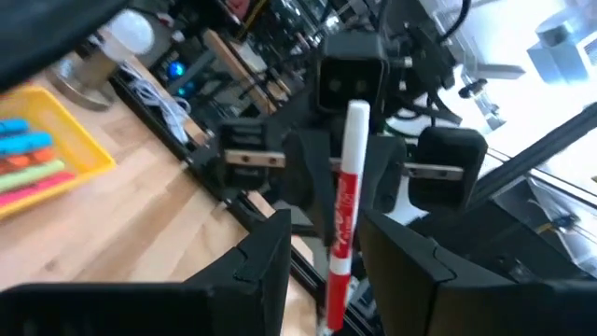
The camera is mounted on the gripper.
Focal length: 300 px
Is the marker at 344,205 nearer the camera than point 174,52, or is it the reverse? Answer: The marker at 344,205.
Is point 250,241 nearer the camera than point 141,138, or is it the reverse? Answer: Point 250,241.
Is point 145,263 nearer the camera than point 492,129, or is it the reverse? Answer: Point 145,263.
